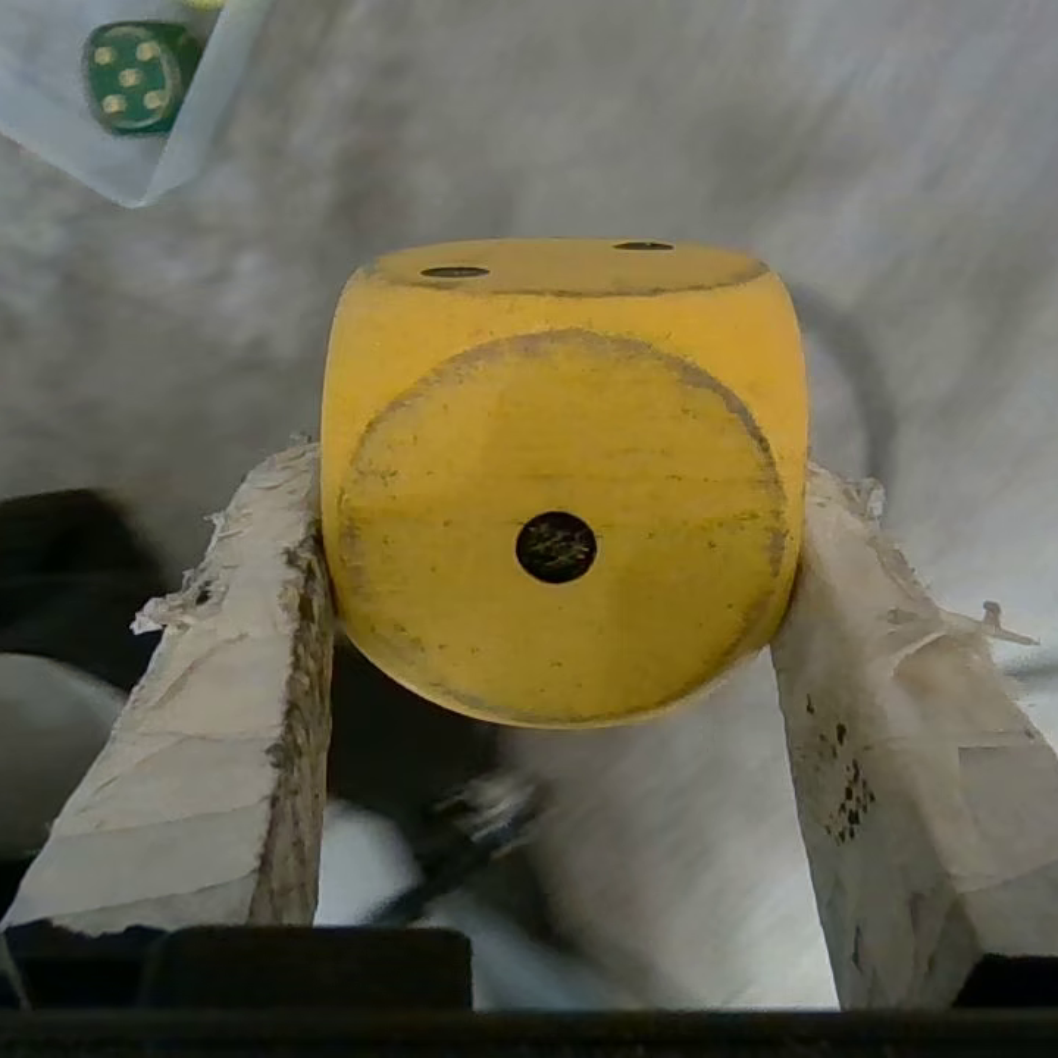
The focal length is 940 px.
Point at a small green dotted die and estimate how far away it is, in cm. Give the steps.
Pixel: (141, 53)
Edge pixels: (85, 77), (191, 77)
Size in pixels = 191 - 85 = 106 px
Physical size: about 5.3 cm
Depth = focal length * physical size / size in pixels = 940 * 5.3 / 106 = 47.0 cm
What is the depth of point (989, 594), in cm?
56.0
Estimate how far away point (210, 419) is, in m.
0.58
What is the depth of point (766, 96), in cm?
48.3
